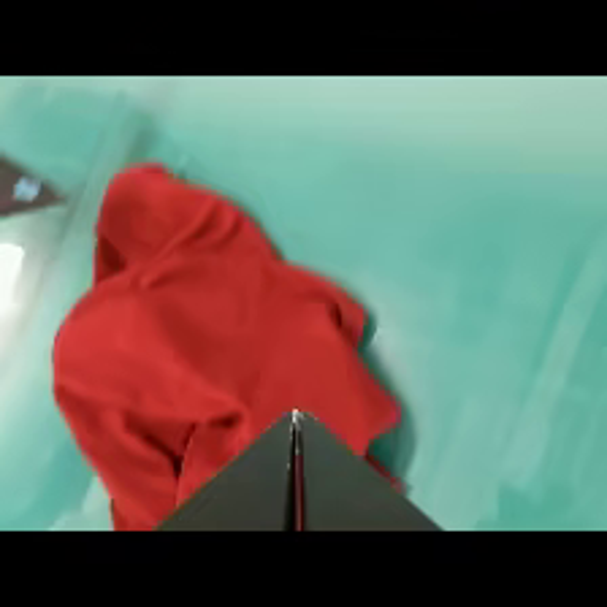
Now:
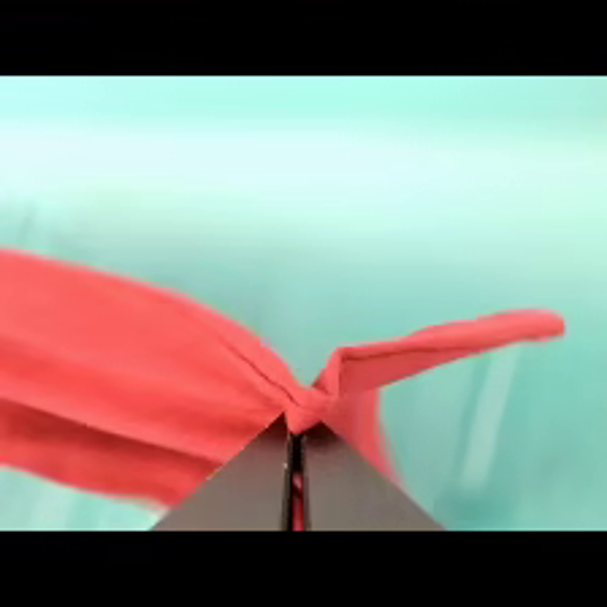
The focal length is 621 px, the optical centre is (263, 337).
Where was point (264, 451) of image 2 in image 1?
on the gripper
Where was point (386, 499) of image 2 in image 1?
on the gripper
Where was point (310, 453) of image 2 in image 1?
on the gripper
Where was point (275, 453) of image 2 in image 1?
on the gripper
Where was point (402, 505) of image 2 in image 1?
on the gripper
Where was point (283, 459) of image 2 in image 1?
on the gripper
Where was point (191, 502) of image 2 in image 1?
on the gripper
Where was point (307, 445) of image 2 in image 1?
on the gripper
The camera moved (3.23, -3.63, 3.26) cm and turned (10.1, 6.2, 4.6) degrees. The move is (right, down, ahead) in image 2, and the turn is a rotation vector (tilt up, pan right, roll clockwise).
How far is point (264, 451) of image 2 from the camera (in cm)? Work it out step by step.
Same point in image 1: it moves with the camera, so can't triangulate
Estimated depth ≈ 13.8 cm
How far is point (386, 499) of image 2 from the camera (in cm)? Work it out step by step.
Same point in image 1: it moves with the camera, so can't triangulate
Estimated depth ≈ 11.4 cm
